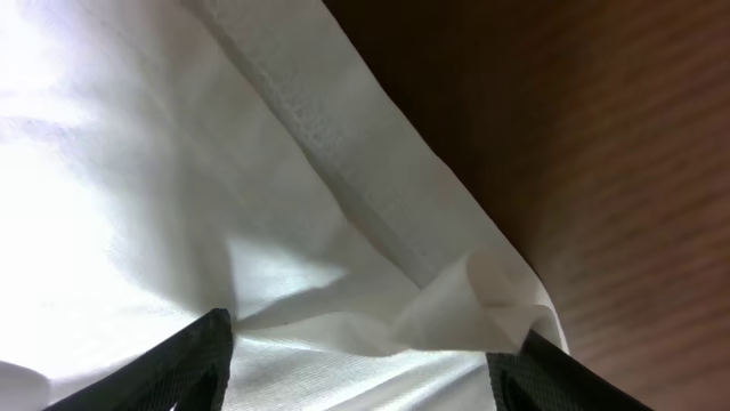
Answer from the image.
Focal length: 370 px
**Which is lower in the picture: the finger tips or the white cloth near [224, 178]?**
The finger tips

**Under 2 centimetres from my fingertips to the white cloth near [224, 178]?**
Nope

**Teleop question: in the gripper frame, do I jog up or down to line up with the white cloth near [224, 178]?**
Up

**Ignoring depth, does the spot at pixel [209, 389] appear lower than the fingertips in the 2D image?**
Yep

